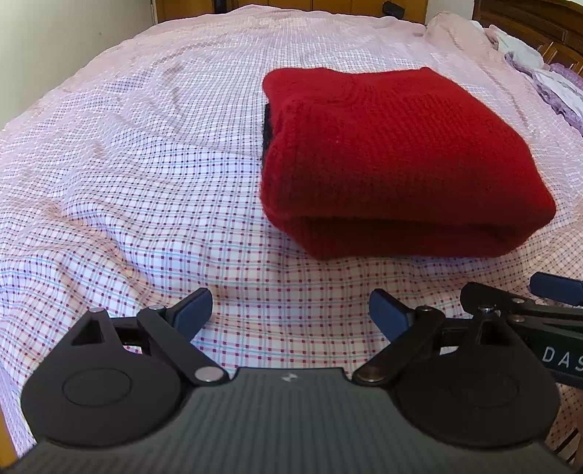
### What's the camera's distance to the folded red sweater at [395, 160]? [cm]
From the viewpoint of this photo, the folded red sweater at [395, 160] is 15.2 centimeters away.

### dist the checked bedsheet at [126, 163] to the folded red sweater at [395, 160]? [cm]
The segment joining the checked bedsheet at [126, 163] and the folded red sweater at [395, 160] has a length of 28.7 centimeters.

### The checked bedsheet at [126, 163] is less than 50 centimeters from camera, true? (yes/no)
yes

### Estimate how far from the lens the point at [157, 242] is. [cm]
From the viewpoint of this photo, the point at [157, 242] is 20.4 centimeters away.

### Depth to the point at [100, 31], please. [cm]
The photo places the point at [100, 31] at a depth of 159.3 centimeters.

